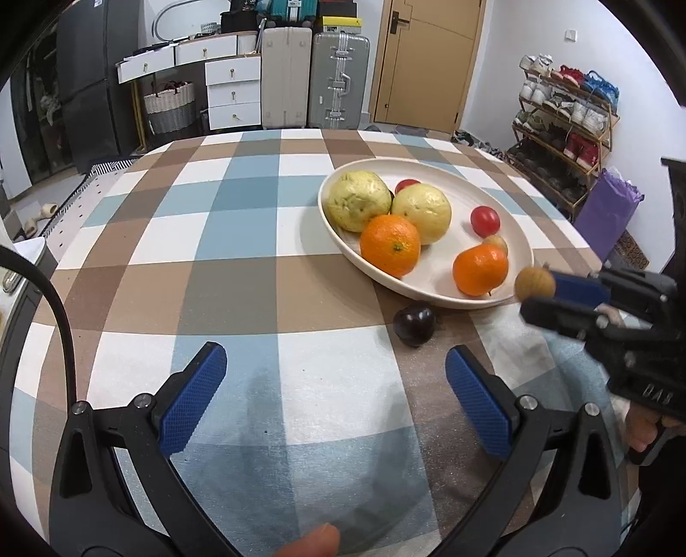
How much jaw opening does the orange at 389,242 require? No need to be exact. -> 0.04 m
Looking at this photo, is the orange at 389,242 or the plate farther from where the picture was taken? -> the plate
